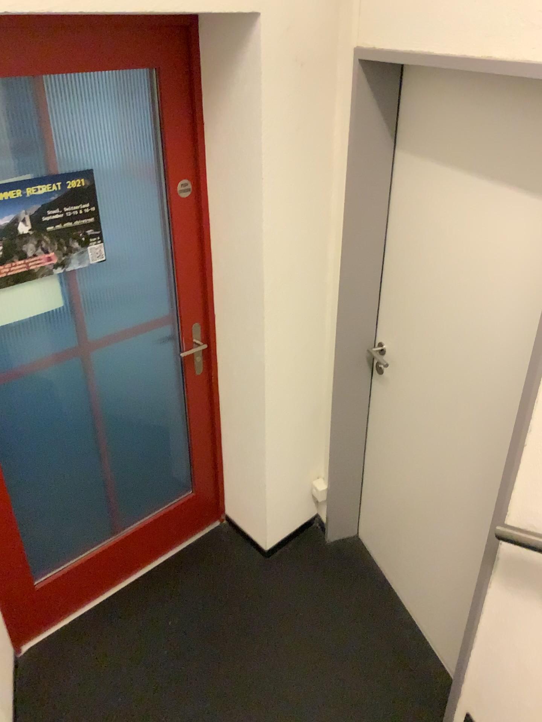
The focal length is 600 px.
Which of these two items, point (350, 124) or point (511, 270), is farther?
point (350, 124)

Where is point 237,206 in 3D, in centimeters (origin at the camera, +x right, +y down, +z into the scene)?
(-11, -49, 199)

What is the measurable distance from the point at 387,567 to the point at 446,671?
1.65ft

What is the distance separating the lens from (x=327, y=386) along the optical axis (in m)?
2.45

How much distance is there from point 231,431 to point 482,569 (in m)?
1.19

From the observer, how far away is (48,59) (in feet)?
5.31

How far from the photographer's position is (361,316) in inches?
87.8

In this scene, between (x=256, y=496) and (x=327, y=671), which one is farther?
(x=256, y=496)

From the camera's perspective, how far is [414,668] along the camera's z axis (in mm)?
2211

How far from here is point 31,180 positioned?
1.73m

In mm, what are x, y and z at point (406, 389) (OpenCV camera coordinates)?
(489, 129, 2146)

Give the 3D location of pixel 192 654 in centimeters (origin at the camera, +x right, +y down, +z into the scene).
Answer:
(-29, 114, 226)

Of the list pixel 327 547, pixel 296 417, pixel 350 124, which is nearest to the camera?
pixel 350 124

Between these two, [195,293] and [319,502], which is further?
[319,502]

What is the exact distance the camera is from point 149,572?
2.61 meters

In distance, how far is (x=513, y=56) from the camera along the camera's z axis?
1.23 meters

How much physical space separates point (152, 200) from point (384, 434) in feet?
4.08

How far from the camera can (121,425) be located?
7.57ft

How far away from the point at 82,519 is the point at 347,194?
1588mm

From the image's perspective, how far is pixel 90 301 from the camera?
2.02 metres

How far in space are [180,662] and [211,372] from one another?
1.09m

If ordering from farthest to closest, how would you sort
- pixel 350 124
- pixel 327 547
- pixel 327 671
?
1. pixel 327 547
2. pixel 327 671
3. pixel 350 124

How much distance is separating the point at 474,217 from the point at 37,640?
7.14 feet
